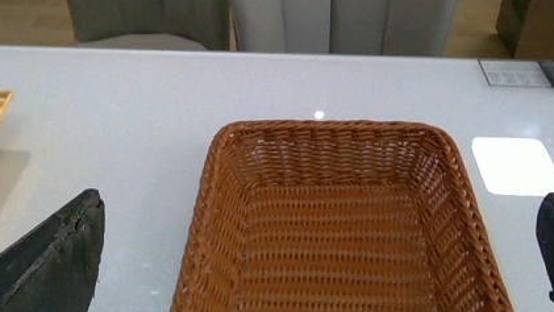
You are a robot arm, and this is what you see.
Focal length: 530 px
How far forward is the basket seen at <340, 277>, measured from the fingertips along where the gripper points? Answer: About 24.4 cm along the axis.
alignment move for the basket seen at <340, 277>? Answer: Move the gripper 4.7 cm right and 30.8 cm down.
